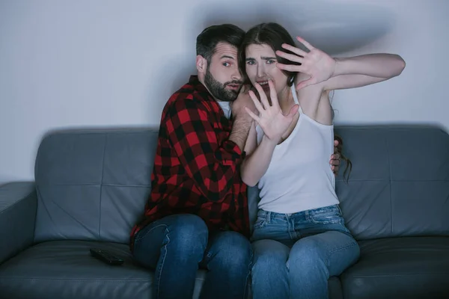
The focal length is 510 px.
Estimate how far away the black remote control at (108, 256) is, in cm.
201.4
